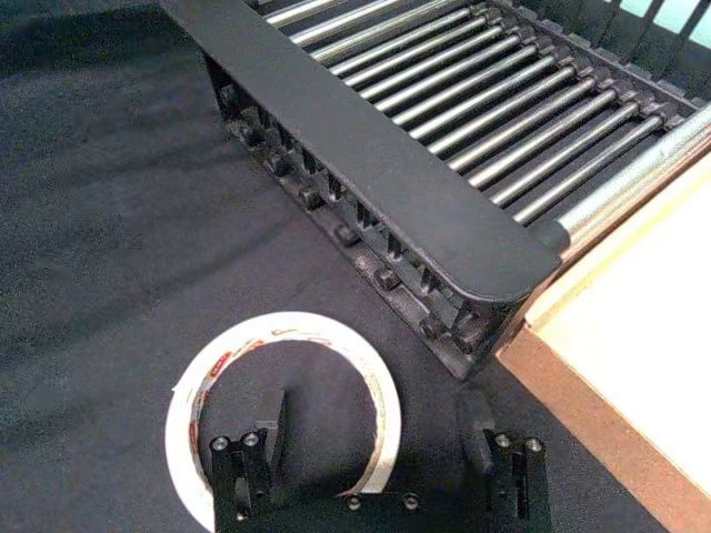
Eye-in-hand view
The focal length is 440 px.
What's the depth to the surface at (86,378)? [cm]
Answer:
19.3 cm.
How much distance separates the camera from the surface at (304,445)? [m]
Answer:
I'd estimate 0.177 m.
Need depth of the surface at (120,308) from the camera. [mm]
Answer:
212 mm from the camera.
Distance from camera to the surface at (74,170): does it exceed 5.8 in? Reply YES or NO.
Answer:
YES.
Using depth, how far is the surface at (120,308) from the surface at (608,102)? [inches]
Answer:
About 12.1 in.
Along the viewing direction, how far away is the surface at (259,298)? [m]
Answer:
0.215 m.
